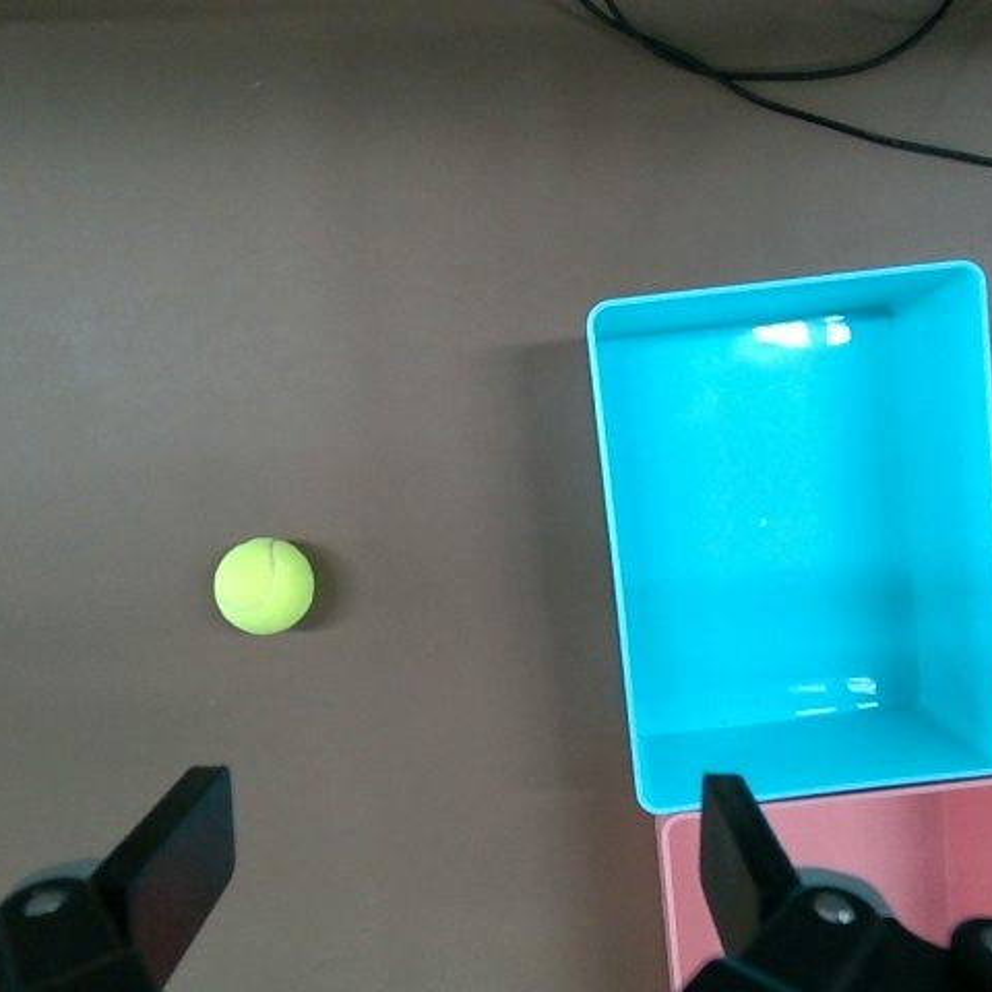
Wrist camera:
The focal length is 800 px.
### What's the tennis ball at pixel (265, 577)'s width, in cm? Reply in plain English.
To fit around the tennis ball at pixel (265, 577), the fingers should spread 6.5 cm.

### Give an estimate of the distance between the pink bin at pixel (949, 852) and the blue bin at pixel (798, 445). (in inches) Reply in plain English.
The distance of the pink bin at pixel (949, 852) from the blue bin at pixel (798, 445) is about 12.9 in.

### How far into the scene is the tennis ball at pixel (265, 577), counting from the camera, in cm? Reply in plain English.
The depth of the tennis ball at pixel (265, 577) is 54.2 cm.

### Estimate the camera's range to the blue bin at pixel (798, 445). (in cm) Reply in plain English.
The blue bin at pixel (798, 445) lies at roughly 58.9 cm from the camera.

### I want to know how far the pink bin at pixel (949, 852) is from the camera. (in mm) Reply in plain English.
In this image, the depth of the pink bin at pixel (949, 852) is roughly 598 mm.

